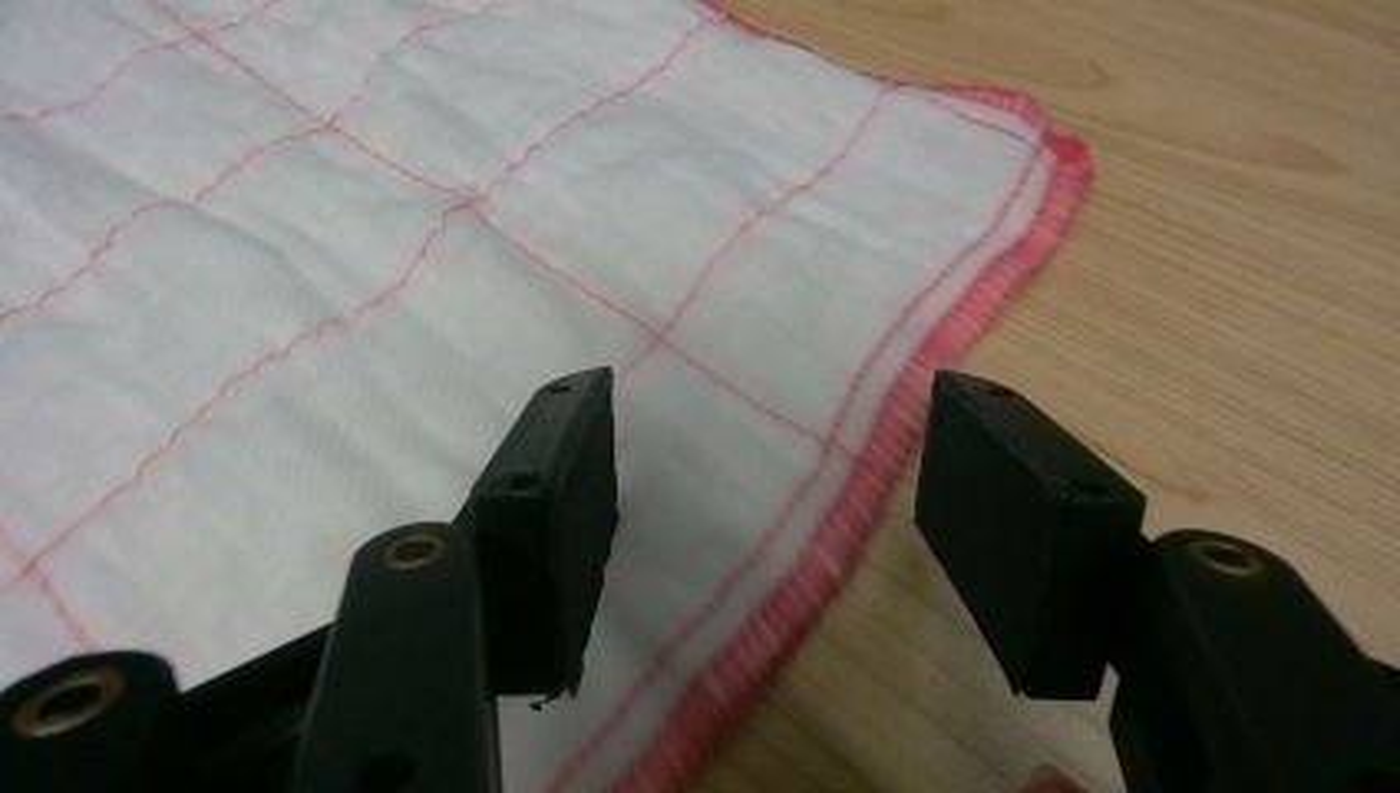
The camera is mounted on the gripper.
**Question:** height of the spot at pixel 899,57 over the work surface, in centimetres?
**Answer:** 0.0 cm.

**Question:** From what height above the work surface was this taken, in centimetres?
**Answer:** 10.9 cm.

